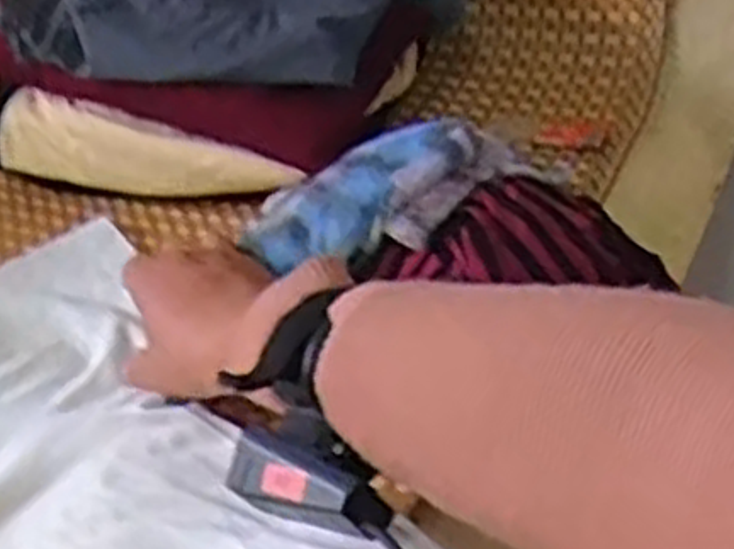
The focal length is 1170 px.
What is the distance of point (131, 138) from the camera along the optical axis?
2.457 feet

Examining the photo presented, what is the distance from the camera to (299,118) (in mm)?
685

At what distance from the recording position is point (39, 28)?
733 millimetres

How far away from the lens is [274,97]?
684mm

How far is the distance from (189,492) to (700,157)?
0.404 meters

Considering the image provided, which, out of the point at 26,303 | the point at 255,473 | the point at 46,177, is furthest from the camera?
the point at 46,177

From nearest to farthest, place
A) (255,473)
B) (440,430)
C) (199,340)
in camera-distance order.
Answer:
(440,430) → (255,473) → (199,340)

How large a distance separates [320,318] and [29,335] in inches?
10.72

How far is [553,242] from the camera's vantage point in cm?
61.6

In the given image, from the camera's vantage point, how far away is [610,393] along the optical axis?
0.341 m

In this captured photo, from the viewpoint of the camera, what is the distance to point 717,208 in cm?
74.0

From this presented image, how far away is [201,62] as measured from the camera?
69.3cm

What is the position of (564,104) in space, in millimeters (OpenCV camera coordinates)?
(138, -118, 813)

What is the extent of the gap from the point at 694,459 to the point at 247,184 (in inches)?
18.45

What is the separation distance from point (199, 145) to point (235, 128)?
0.032m

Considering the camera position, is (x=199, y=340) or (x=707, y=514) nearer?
(x=707, y=514)

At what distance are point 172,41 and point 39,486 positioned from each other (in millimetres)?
283

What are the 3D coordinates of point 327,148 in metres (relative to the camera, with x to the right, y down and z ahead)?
(-0.024, -0.075, 0.692)

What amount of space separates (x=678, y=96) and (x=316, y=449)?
1.408 feet

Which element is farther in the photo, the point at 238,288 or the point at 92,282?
the point at 92,282

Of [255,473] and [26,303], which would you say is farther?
[26,303]

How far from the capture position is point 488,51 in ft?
2.815

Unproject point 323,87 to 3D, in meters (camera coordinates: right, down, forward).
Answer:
(-0.026, -0.110, 0.689)
